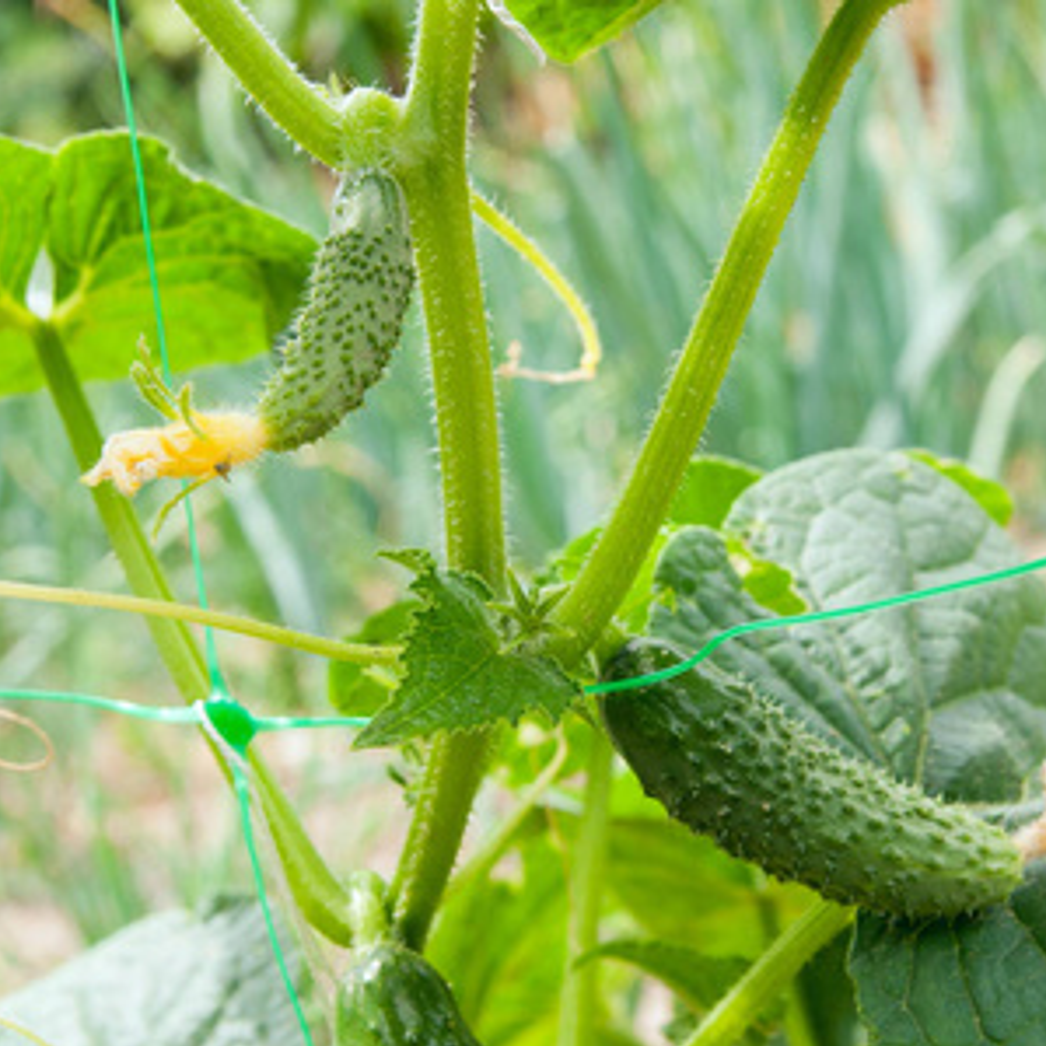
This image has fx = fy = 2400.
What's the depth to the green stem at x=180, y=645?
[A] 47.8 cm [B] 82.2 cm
A
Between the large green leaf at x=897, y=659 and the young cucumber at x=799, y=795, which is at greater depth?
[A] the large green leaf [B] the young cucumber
A
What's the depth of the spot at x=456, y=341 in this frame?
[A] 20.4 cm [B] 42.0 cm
B
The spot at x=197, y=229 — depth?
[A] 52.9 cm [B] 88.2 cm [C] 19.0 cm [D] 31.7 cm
A
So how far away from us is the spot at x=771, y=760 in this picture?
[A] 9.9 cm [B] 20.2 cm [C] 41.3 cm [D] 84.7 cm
C
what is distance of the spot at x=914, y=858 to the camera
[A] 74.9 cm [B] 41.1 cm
B
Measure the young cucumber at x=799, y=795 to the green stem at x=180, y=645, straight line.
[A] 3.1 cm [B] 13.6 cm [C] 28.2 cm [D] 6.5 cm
B
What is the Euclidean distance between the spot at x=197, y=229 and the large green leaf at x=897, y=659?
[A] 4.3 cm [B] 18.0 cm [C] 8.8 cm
B
